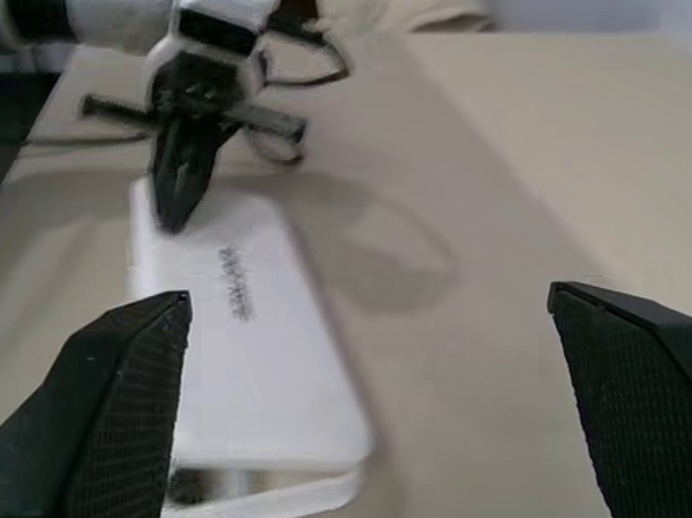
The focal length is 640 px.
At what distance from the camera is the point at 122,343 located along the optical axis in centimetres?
7.4

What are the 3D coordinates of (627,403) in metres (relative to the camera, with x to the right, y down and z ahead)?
(0.035, 0.018, 0.080)

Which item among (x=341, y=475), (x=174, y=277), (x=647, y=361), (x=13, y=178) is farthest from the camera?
(x=13, y=178)

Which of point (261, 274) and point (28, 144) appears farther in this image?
point (28, 144)

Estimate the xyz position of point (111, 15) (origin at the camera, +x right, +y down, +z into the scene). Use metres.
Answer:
(-0.140, -0.145, 0.372)

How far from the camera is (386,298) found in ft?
1.195

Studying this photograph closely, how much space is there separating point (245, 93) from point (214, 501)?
210 millimetres

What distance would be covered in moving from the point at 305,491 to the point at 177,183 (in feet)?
0.551

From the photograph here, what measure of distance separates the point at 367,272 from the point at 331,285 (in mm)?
25

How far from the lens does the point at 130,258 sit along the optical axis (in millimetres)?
374

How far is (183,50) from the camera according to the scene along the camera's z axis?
0.334 m

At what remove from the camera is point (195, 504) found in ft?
0.776

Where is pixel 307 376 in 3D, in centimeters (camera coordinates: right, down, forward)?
(-1.7, 5.2, 28.2)

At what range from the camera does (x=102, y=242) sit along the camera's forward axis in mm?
385

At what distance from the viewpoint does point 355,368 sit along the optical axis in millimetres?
321

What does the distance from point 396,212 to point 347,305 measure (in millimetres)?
102

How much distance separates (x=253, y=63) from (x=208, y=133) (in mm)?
45

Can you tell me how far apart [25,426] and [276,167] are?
1.353 ft

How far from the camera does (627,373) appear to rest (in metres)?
0.081

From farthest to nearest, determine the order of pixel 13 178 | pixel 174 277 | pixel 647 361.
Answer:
pixel 13 178 > pixel 174 277 > pixel 647 361

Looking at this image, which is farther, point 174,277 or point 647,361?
point 174,277

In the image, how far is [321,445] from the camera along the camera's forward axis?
9.93 inches
